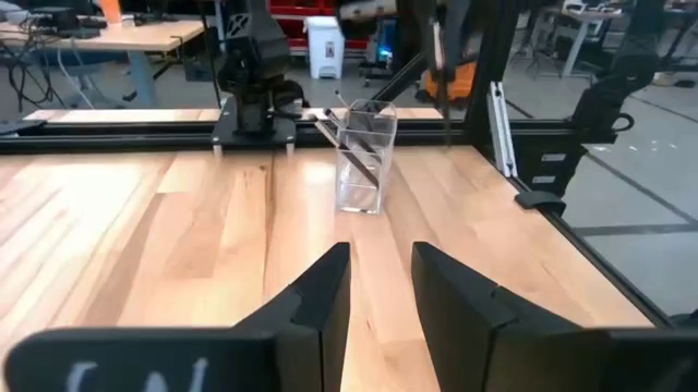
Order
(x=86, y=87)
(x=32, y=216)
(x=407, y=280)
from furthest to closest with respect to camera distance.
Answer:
1. (x=86, y=87)
2. (x=32, y=216)
3. (x=407, y=280)

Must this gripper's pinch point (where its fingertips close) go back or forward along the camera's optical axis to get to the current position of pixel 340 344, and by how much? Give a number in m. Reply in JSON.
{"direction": "back", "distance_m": 0.026}

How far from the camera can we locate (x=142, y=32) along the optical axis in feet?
5.418

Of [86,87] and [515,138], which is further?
[86,87]

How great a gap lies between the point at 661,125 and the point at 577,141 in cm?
373.7

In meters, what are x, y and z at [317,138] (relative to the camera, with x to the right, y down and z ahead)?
(-0.054, -0.096, 0.560)

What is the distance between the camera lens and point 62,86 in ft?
5.775

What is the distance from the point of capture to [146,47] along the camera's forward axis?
1.481 meters

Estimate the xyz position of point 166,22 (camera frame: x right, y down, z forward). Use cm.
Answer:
(-101.5, -96.9, 191.2)

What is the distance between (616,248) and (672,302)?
33.2 cm

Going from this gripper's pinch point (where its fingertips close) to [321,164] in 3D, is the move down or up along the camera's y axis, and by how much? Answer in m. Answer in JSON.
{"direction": "up", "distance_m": 0.069}

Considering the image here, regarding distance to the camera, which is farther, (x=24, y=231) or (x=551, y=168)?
(x=551, y=168)

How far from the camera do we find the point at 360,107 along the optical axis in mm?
484

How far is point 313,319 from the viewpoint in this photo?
6.2cm

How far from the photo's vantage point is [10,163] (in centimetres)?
46.9

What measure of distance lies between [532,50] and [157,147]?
200.01 inches

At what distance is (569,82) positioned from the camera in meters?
4.004

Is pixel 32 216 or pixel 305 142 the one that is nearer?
pixel 32 216

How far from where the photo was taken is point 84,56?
1.652 m

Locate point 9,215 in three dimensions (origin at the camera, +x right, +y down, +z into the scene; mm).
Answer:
(-372, 17, 379)

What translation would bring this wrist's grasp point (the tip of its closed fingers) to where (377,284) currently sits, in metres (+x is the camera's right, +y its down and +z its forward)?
(0.014, 0.060, 0.217)

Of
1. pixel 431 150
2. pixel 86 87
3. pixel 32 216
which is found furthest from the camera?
pixel 86 87

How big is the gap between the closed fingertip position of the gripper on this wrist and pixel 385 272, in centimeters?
23.7

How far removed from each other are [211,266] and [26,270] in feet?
0.526

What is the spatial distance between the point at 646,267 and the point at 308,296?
82.15 inches

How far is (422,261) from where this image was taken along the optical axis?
0.300 feet

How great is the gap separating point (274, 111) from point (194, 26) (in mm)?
1603
